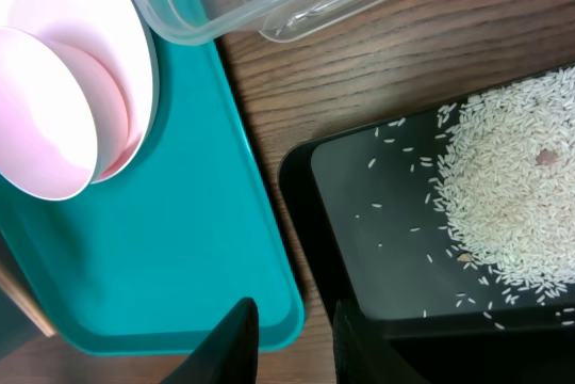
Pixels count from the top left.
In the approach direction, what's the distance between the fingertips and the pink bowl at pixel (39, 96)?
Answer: roughly 21.8 cm
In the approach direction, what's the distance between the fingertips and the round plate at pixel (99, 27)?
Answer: roughly 20.2 cm
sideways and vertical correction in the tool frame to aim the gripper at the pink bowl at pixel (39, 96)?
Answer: 21.3 cm to the left / 2.4 cm up
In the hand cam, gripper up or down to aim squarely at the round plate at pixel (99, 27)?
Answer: up
